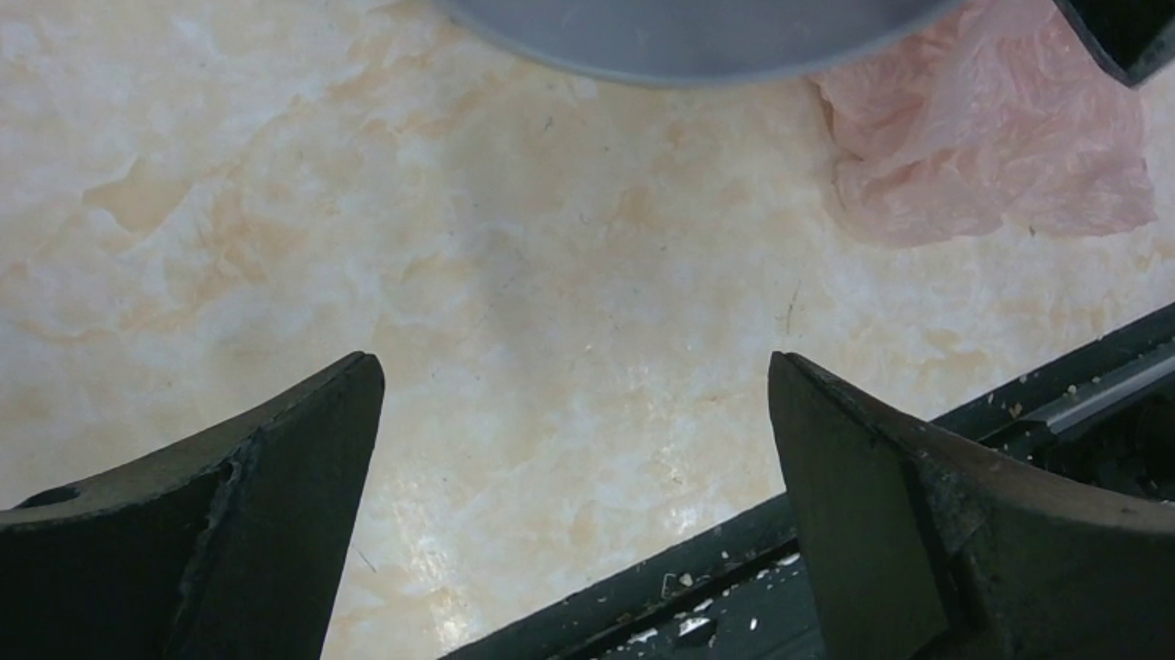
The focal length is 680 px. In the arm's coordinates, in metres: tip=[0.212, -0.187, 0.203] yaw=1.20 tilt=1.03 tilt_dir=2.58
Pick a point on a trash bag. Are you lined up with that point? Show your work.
Trash bag: at (989, 130)
Going straight down, the gripper lands at: (454, 370)
Offset right in the image ≈ 0.265 m
Offset up in the image ≈ 0.124 m
Image right, in the arm's axes = (cos(yaw), sin(yaw)) = (cos(1.20), sin(1.20)) = (0.362, 0.932)
Image up, in the arm's axes = (-sin(yaw), cos(yaw)) = (-0.932, 0.362)
Move = offset right × image right + offset up × image up = 0.265 × (0.362, 0.932) + 0.124 × (-0.932, 0.362) = (-0.020, 0.292) m
Target = tip + move = (0.212, -0.187) + (-0.020, 0.292) = (0.192, 0.105) m
Distance to move = √((-0.020)² + 0.292²) = 0.293 m
Lined up (within 0.02 m)? 0.293 ≥ 0.02, so no
